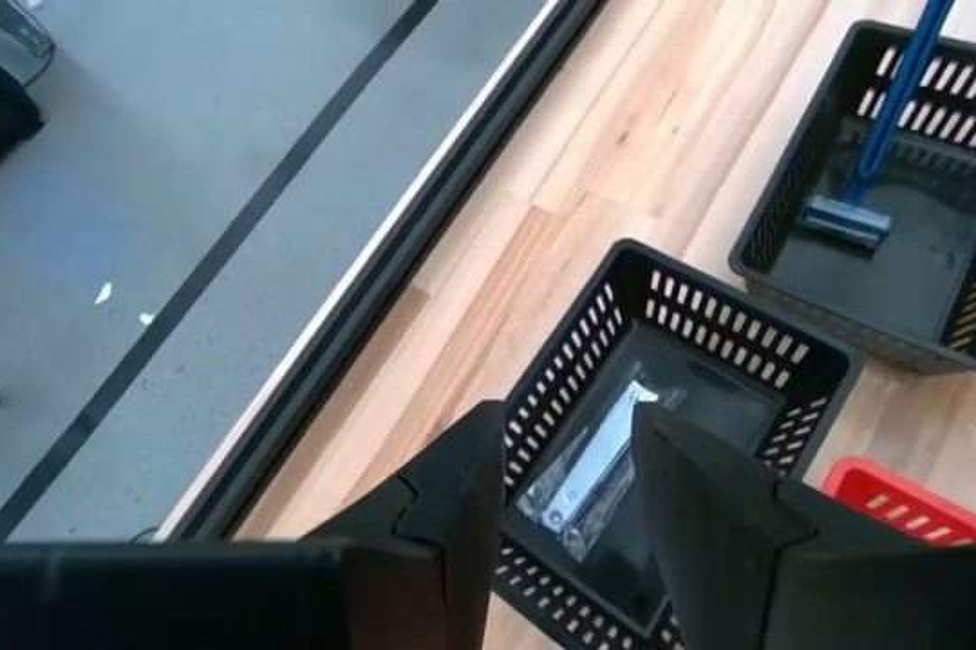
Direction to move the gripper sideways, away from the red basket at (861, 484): left.
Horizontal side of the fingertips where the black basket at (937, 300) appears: right
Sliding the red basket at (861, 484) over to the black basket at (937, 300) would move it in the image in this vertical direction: up.
